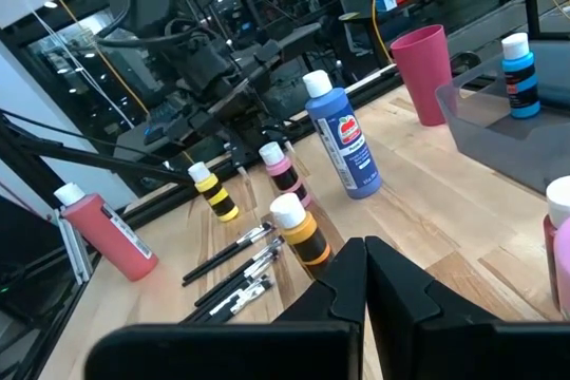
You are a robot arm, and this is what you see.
Hit the red bottle at (x=89, y=212) from its right side, as seen in the image: would it move toward the picture's middle? Answer in JSON.
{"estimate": "no"}
If this photo were rotated 90 degrees clockwise, would the blue bottle at (x=327, y=106) end up above or below the red cup at (x=419, y=48)? Answer in JSON.
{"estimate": "above"}
Rotating the picture 90 degrees counterclockwise, which would sit farther left, the red bottle at (x=89, y=212) or the blue bottle at (x=327, y=106)? Answer in JSON.
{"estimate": "the blue bottle"}
For someone standing across from the camera and looking straight back at it, is the red bottle at (x=89, y=212) to the left or right of the blue bottle at (x=327, y=106)? Answer in JSON.
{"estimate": "right"}
If you read the image row by row starting at the top edge, which of the red bottle at (x=89, y=212) or the red cup at (x=419, y=48) comes up first? Answer in JSON.
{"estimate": "the red cup"}
If a gradient fades the image to black at its top edge, which of the red cup at (x=419, y=48) or the blue bottle at (x=327, y=106) would be dimmed more? Answer in JSON.
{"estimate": "the red cup"}
